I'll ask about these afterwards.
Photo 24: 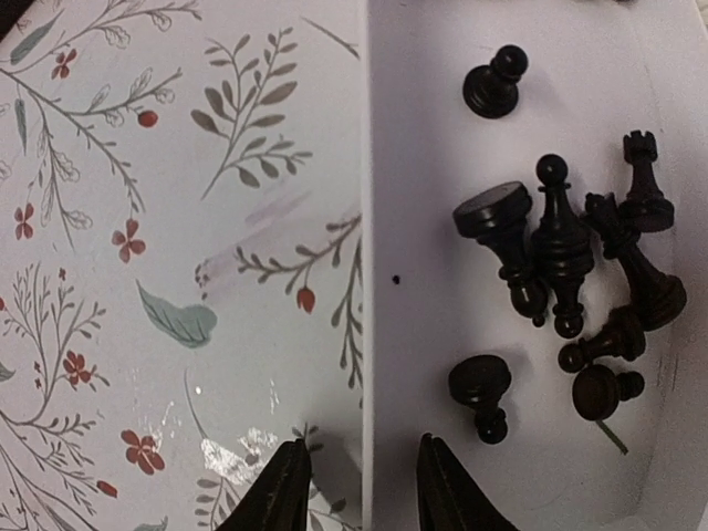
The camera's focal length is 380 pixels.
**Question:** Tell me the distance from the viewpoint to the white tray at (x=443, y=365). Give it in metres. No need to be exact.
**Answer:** 0.09 m.

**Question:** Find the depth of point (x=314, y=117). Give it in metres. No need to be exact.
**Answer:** 0.10 m.

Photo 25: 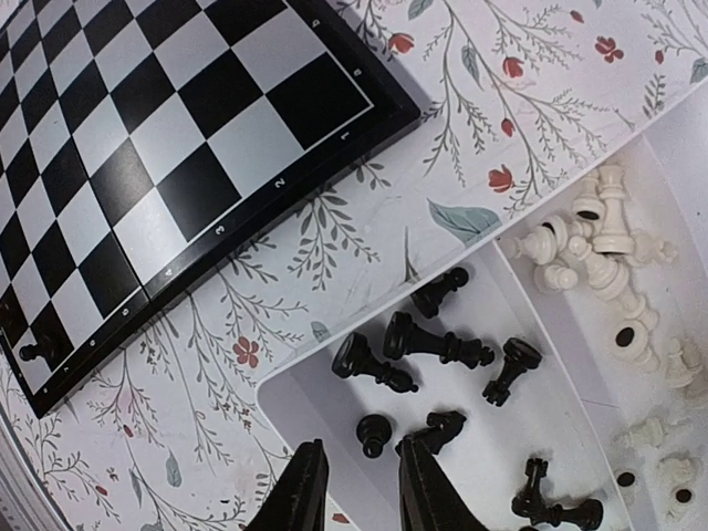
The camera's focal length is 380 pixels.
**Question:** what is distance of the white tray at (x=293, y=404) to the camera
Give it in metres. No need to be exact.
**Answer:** 0.15 m.

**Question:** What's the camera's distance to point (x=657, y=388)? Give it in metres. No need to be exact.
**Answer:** 0.14 m.

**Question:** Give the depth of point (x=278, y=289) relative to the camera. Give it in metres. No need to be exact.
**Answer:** 0.16 m.

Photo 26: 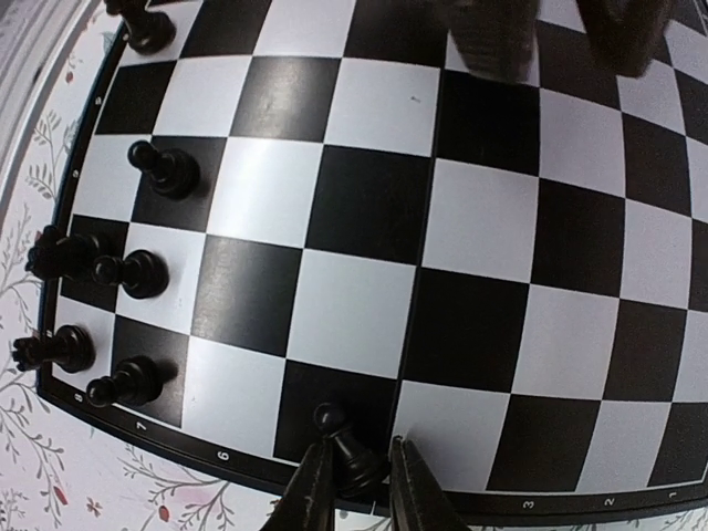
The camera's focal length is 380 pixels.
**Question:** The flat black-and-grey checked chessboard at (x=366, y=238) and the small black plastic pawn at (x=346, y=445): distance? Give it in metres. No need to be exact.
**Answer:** 0.06 m.

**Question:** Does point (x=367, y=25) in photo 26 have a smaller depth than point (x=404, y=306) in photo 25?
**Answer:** Yes.

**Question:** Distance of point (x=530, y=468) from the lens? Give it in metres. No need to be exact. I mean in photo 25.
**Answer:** 0.15 m.

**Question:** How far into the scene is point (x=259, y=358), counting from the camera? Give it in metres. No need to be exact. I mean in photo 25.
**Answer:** 0.17 m.

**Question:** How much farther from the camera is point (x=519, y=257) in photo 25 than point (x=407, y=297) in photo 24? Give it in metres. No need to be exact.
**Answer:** 0.05 m.

